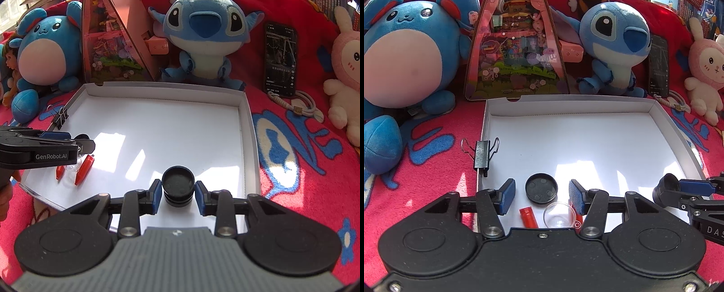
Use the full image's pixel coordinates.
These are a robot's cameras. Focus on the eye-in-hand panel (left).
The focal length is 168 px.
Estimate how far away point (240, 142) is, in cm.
22.9
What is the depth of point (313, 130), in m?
0.237
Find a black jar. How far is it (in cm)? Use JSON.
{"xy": [178, 190], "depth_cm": 16.6}
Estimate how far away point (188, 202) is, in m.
0.176
